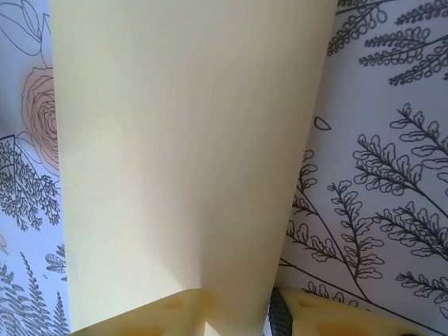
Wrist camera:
Question: Does the end effector need a leftward or rightward shift to align with the sheet at (188, 152)? Reply in plain English.
Answer: In the photo, the sheet at (188, 152) is found to the left of the gripper.

Question: remaining fingertip advance to the sheet at (188, 152) (cm)? Reply in plain English.
Answer: The along-axis distance from the fingertips to the sheet at (188, 152) works out to 1.2 cm.

Question: Up or down relative to the camera picture to get the arm pointing at the sheet at (188, 152)? Reply in plain English.
Answer: In the wrist camera image, pointing straight at the sheet at (188, 152) requires the gripper to move up.

